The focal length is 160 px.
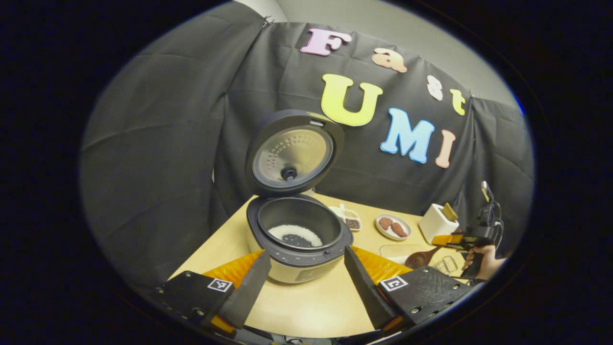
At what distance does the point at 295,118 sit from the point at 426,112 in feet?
3.181

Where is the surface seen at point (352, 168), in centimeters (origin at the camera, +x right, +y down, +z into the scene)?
(26.4, -5.3, 85.7)

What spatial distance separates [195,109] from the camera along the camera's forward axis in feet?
1.710

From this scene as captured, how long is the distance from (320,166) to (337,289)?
41.0 centimetres

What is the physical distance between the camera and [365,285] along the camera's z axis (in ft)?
0.231

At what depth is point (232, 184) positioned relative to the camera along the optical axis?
0.876m

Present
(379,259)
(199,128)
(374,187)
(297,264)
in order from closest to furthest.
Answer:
(379,259)
(297,264)
(199,128)
(374,187)

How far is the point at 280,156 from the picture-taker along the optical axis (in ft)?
1.178

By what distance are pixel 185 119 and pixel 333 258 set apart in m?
0.820

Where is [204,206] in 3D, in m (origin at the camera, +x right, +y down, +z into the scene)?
(-0.611, 0.200, 0.743)

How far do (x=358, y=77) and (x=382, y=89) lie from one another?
0.527 feet

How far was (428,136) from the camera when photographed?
0.736 metres

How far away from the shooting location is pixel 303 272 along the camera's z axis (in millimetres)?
250

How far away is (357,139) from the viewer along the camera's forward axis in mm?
796

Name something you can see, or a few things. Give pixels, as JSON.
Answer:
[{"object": "white toaster", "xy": [436, 223]}, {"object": "clear glass tray", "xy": [395, 252]}]

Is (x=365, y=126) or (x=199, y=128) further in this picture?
(x=365, y=126)

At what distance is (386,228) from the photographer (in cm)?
62.8

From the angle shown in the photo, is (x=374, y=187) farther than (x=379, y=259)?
Yes
